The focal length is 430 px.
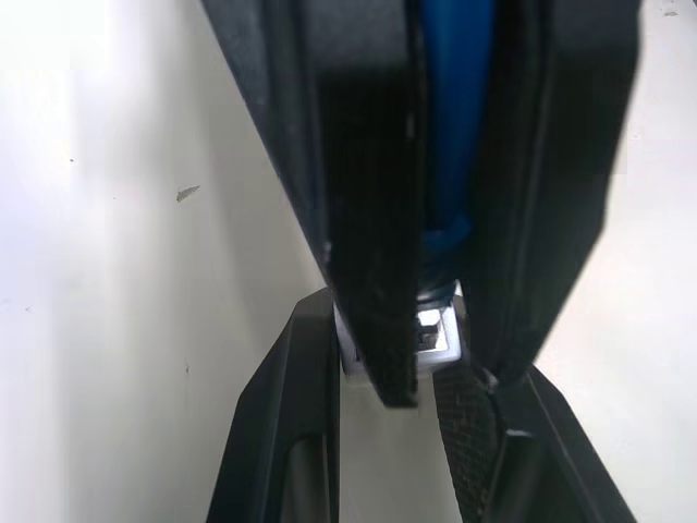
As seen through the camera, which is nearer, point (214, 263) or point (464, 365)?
point (464, 365)

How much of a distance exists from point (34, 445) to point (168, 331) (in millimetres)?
38

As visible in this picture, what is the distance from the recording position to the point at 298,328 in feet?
0.239

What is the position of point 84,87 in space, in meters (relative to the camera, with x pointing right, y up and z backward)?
(-0.083, 0.055, -0.133)

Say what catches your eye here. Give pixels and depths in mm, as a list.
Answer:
- small white coupler (430, 330): 74 mm

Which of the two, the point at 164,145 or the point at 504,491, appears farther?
the point at 164,145

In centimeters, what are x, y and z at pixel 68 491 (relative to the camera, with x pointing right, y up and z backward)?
(-6.2, -5.1, -9.4)

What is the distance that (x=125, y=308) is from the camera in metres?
0.109

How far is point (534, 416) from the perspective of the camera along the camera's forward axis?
6.2 cm

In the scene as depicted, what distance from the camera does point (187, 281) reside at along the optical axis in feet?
0.367

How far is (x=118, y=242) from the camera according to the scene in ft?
0.379

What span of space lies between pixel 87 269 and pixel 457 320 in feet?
0.315

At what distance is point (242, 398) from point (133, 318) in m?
0.058

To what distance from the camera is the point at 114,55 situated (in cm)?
13.7

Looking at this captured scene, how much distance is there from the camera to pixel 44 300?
0.109m

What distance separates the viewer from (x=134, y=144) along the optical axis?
12.7 centimetres

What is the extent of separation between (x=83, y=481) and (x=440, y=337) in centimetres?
8.6
